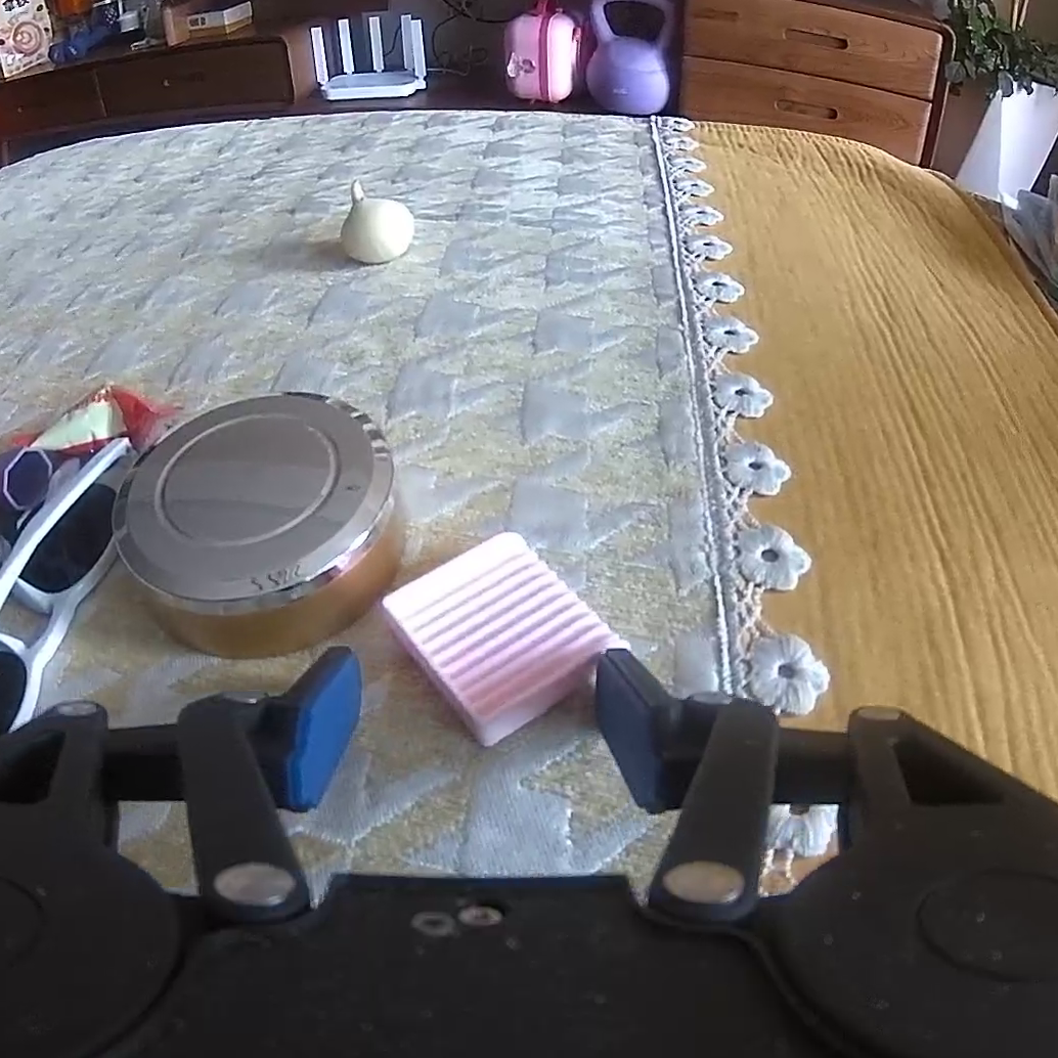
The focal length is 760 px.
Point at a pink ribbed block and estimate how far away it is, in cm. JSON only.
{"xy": [507, 641], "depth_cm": 16.8}
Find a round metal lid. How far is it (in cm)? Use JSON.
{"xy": [262, 497], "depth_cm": 18.2}
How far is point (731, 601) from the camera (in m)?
0.183
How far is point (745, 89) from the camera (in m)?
1.256
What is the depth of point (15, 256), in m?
0.362
